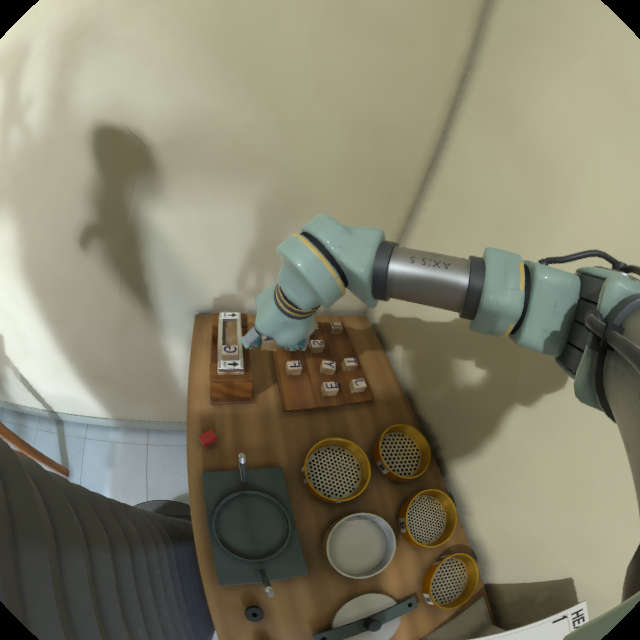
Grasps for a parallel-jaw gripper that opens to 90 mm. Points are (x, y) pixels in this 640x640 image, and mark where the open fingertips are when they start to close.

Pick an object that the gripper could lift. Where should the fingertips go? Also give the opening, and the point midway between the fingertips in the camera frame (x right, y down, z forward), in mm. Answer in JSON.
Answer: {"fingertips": [[203, 429], [214, 448]], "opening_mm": 42, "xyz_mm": [-203, 217, 402]}

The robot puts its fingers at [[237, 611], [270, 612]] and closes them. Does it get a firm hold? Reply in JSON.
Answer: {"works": true}

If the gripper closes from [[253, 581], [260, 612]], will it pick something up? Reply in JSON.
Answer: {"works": false, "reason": "finger_hits_object"}

